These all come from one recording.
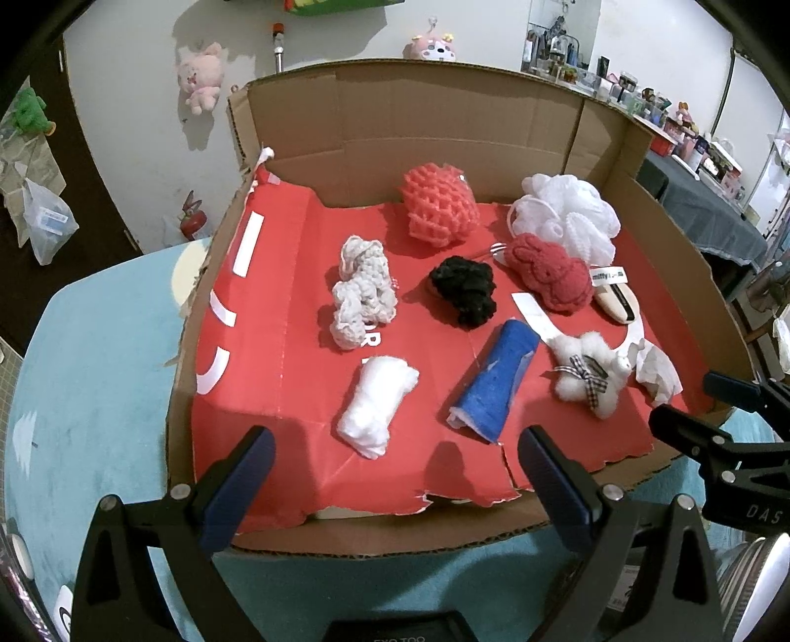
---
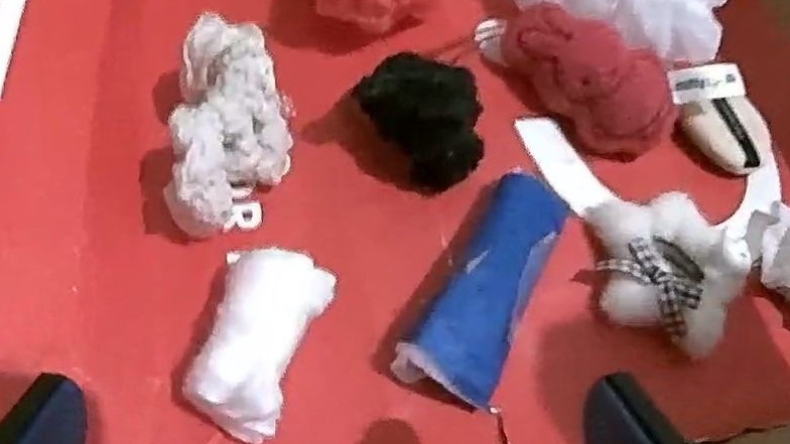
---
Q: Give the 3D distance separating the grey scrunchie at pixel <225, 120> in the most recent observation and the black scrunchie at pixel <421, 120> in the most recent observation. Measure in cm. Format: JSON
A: {"value_cm": 5.7}
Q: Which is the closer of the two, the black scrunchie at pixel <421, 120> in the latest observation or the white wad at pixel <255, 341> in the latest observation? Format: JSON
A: {"value": "white wad"}
